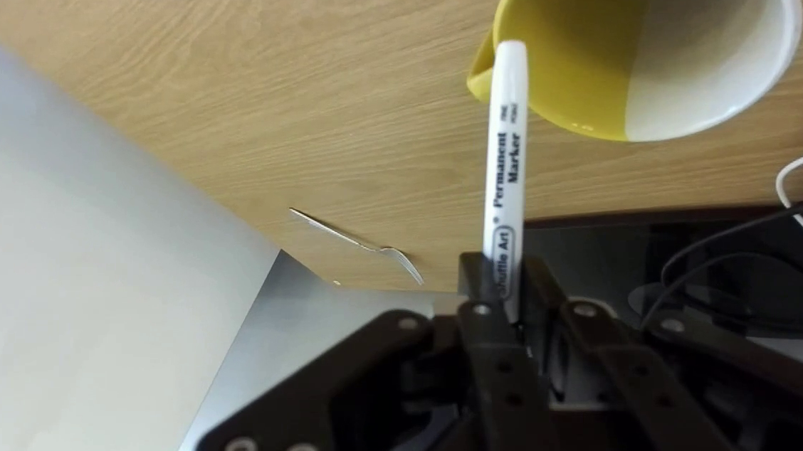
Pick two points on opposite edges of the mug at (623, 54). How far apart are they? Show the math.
Real span ~ 13.1 cm
Opposite edges: (477, 54), (793, 54)
Apparent span = 793 - 477 = 316 px
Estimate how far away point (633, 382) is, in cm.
9.4
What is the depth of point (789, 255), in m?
0.416
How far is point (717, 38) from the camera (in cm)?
21.9
